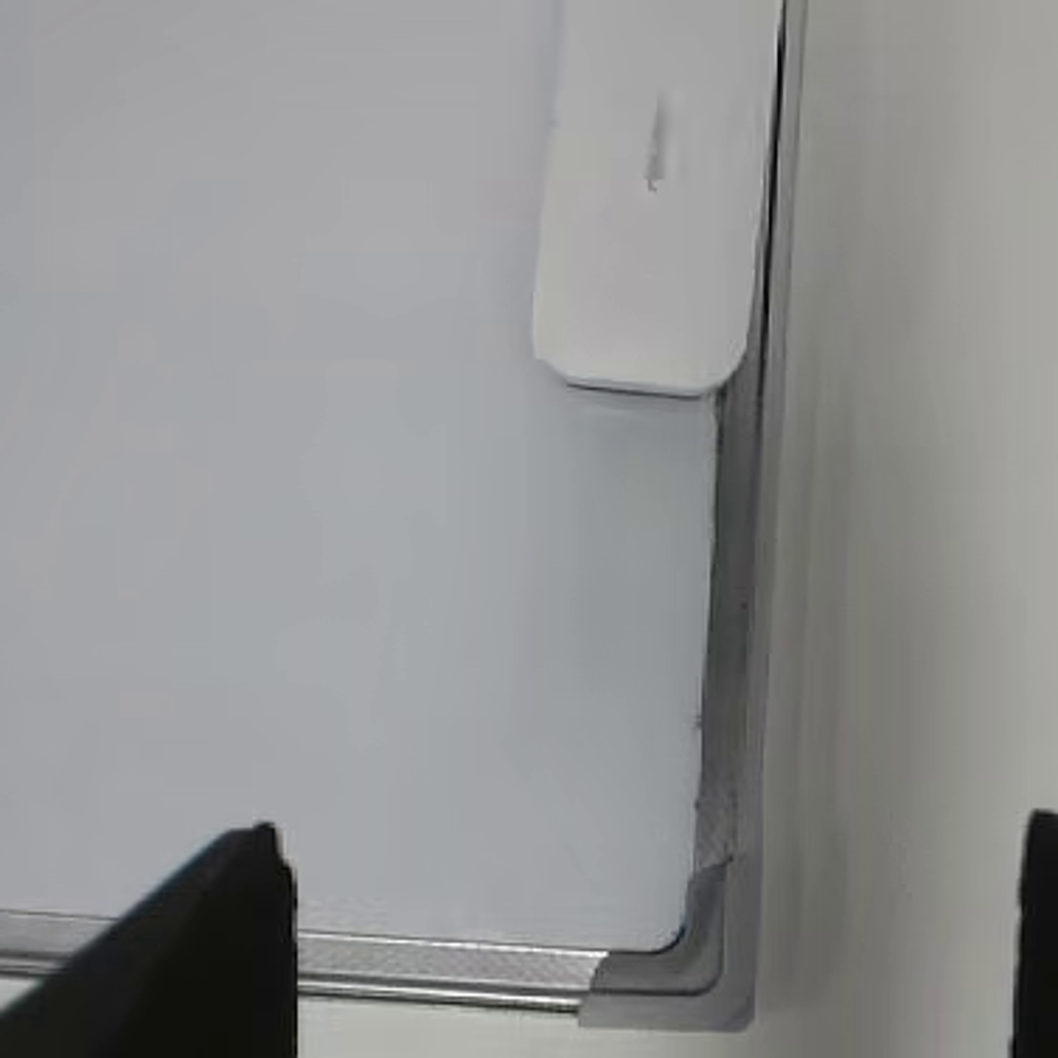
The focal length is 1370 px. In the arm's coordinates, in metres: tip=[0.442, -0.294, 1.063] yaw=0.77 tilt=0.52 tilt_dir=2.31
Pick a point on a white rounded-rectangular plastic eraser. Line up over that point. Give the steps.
White rounded-rectangular plastic eraser: at (666, 82)
Spot straight below the gripper: (618, 801)
Gap right in the image ~ 0.016 m
Gap up in the image ~ 0.217 m
Image right, in the arm's axes = (cos(yaw), sin(yaw)) = (cos(0.77), sin(0.77)) = (0.718, 0.696)
Image up, in the arm's axes = (-sin(yaw), cos(yaw)) = (-0.696, 0.718)
Move = gap right * image right + gap up * image up = 0.016 * (0.718, 0.696) + 0.217 * (-0.696, 0.718) = (-0.140, 0.167) m
New position = tip + move = (0.442, -0.294) + (-0.140, 0.167) = (0.302, -0.127) m
Length of the move = sqrt((-0.140)**2 + 0.167**2) = 0.218 m
Lined up already (within 0.02 m)? 0.218 >= 0.02, so no
